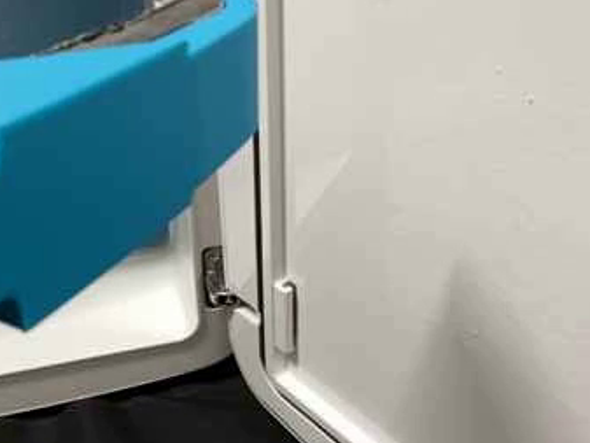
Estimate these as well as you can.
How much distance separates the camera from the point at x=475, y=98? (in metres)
0.216 metres
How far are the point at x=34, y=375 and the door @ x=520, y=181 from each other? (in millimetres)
255 millimetres
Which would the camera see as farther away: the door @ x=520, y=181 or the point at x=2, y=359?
the point at x=2, y=359
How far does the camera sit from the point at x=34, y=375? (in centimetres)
36.7 centimetres
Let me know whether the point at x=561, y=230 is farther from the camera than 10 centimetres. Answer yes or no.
yes
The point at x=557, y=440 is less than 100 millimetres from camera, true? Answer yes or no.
no
